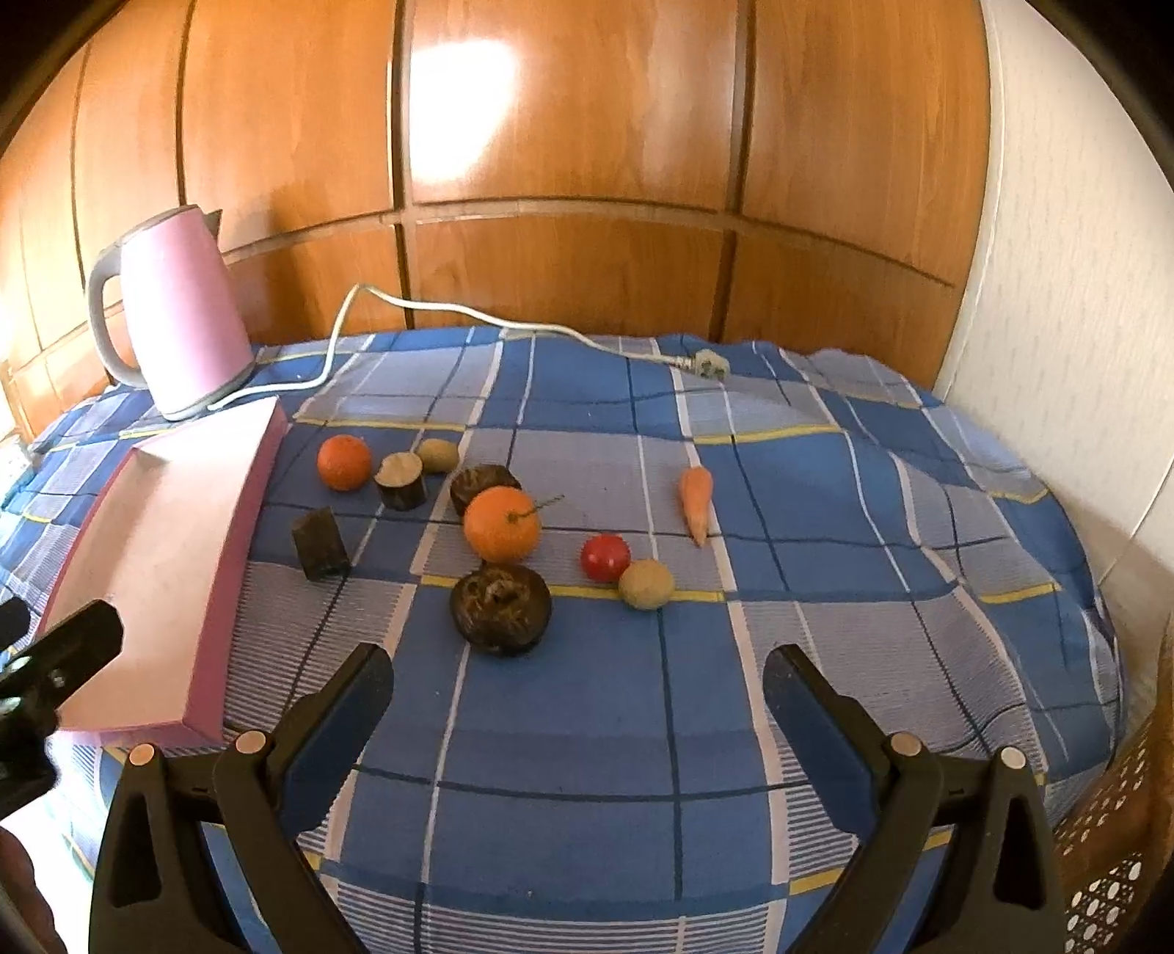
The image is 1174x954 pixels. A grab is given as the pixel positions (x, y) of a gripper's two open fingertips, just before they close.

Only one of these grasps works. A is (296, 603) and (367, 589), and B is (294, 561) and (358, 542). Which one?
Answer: B

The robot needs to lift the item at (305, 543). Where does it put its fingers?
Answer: [[288, 573], [363, 543]]

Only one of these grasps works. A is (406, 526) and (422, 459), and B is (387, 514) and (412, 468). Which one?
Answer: B

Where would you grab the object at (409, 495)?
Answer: [[364, 500], [441, 481]]

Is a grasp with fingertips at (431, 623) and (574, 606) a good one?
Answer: Yes

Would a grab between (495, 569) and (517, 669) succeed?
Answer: Yes

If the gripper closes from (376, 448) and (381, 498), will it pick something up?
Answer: No

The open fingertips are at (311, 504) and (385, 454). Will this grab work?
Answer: Yes

